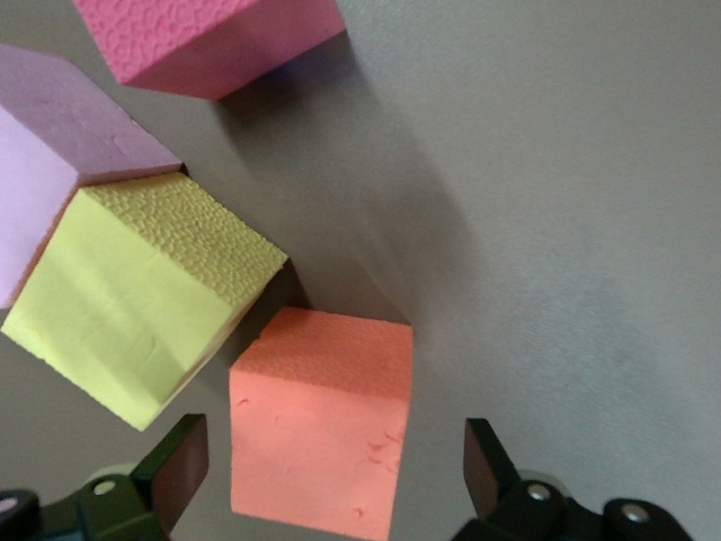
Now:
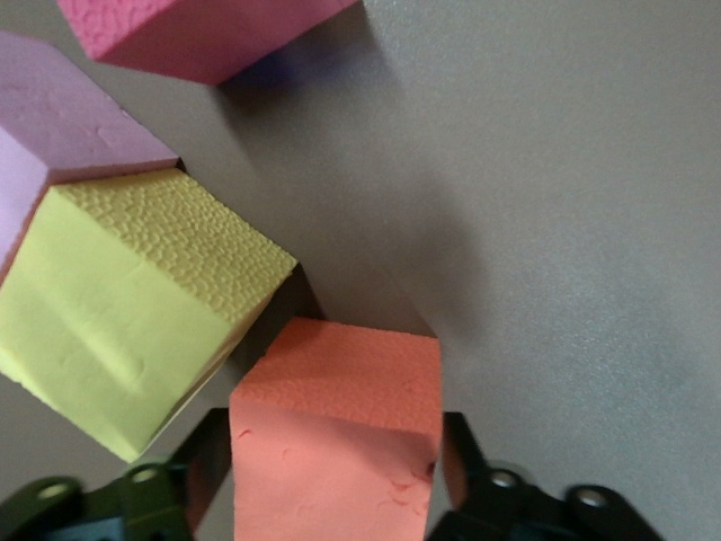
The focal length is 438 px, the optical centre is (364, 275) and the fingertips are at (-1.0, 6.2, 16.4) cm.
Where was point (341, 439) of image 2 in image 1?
[325, 406]
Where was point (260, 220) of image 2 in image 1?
[255, 219]
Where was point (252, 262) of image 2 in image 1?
[249, 255]
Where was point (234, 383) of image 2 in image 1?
[229, 364]
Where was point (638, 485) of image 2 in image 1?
[586, 456]
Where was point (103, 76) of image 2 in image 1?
[115, 89]
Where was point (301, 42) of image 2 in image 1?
[293, 65]
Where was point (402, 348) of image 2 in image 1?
[380, 333]
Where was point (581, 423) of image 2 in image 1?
[537, 401]
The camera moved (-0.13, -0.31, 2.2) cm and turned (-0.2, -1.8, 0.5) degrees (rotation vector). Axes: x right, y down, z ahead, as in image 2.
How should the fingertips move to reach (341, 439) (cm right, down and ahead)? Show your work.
Same point in image 1: (325, 406)
Lens distortion: small
Without the rotation = (325, 406) rotated by (0.2, 1.8, -0.5) degrees = (340, 404)
Parallax in y = 404 − 439 = -35 px
Pixels from centre = 404 − 275 = 129 px
Depth = (focal length × move down − pixels from centre × move ahead) ÷ parallax = (438 × (-0.31) − 129 × 2.2) ÷ (-35) = (-135.78 − 283.8) ÷ (-35) = -419.58 ÷ (-35) = 12.0 cm
Right of the camera = (x − centre x) × depth ÷ focal length = (341 − 364) × 12.0 ÷ 438 = -0.6 cm
Down from the camera = (y − centre y) × depth ÷ focal length = (439 − 275) × 12.0 ÷ 438 = 4.5 cm
Offset = (right, down, depth) − fingertips = (-0.6, 4.5, 12.0) − (-1.0, 6.2, 16.4) = (0.4, -1.7, -4.4) cm
Would closing now pinch that exact spot? no
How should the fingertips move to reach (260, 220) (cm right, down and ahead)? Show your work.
Same point in image 1: (255, 219)
Lens distortion: small
Without the rotation = (255, 219) rotated by (0.2, 1.8, -0.5) degrees = (269, 219)
Parallax in x = 269 − 260 = 9 px, too small to triangulate
Depth by eye ≈ 16.8 cm
Right of the camera = (x − centre x) × depth ÷ focal length = (260 − 364) × 16.8 ÷ 438 = -4.0 cm
Down from the camera = (y − centre y) × depth ÷ focal length = (220 − 275) × 16.8 ÷ 438 = -2.1 cm
Offset = (right, down, depth) − fingertips = (-4.0, -2.1, 16.8) − (-1.0, 6.2, 16.4) = (-3.0, -8.3, 0.4) cm
Would closing now pinch that exact spot? no
